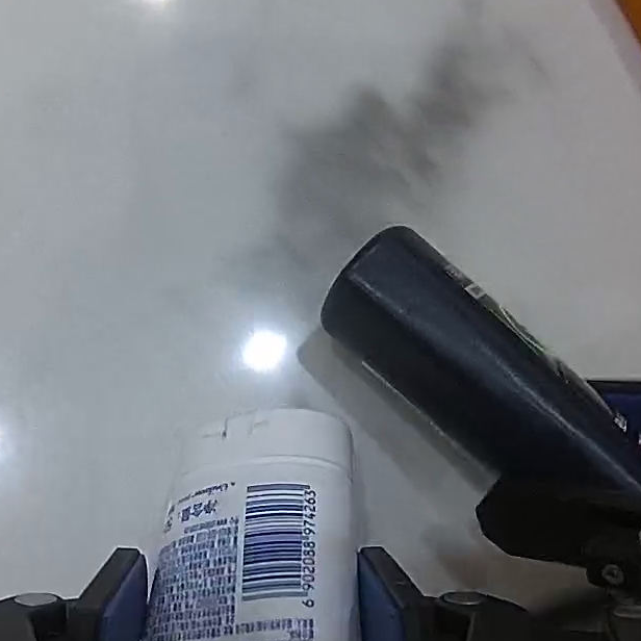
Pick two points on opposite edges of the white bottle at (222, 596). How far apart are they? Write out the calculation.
Actual span ≈ 3.9 cm
Endpoints: (150, 596), (356, 596)
Span in the image = 356 - 150 = 206 px
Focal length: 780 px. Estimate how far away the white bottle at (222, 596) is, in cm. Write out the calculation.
Depth = focal length * actual span / span in the image = 780 * 3.9 / 206 = 14.8 cm
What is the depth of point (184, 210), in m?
0.209
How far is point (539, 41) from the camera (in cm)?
23.3
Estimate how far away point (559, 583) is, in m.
0.197
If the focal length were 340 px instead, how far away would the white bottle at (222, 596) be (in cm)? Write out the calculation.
Depth = focal length * actual span / span in the image = 340 * 3.9 / 206 = 6.4 cm
